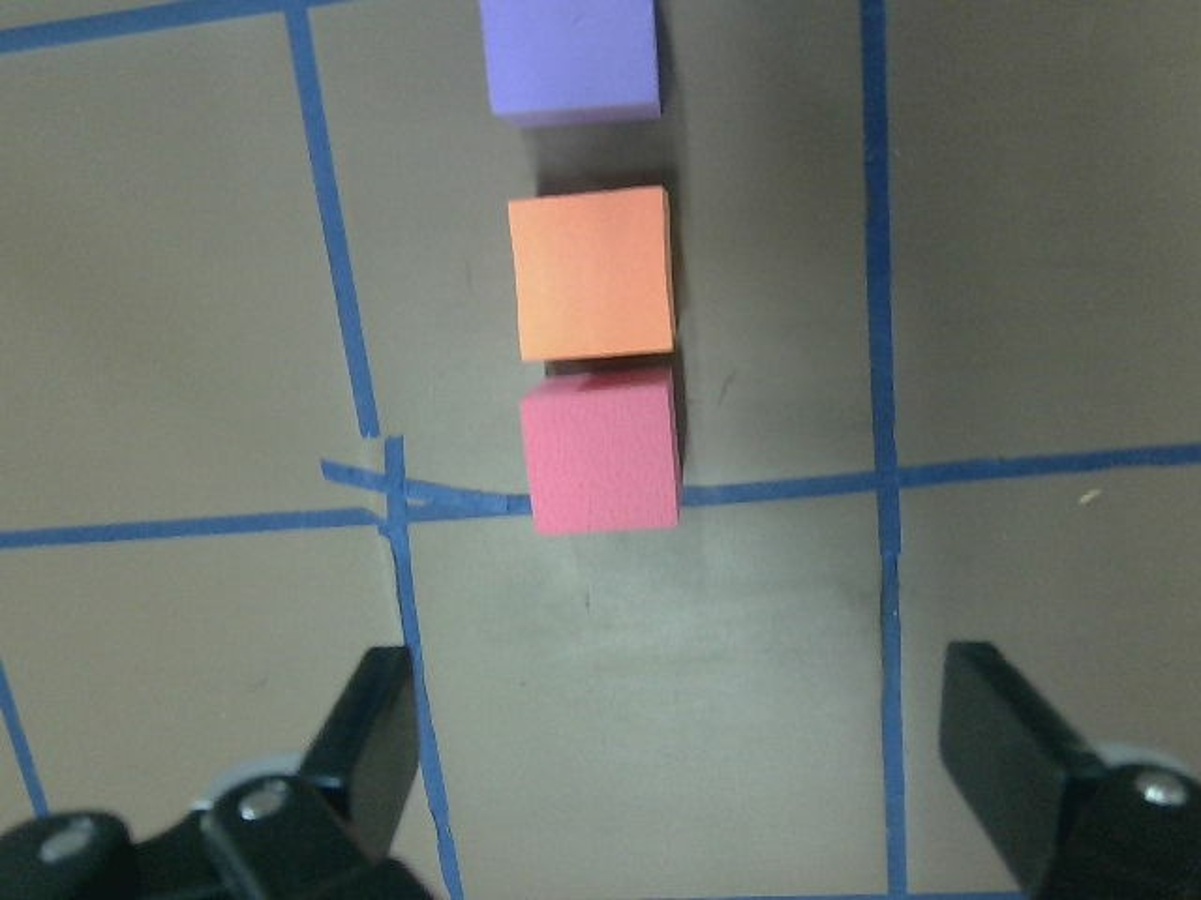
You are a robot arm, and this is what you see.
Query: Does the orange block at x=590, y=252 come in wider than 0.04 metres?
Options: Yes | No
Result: Yes
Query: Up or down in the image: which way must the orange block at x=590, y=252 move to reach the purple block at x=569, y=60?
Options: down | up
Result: up
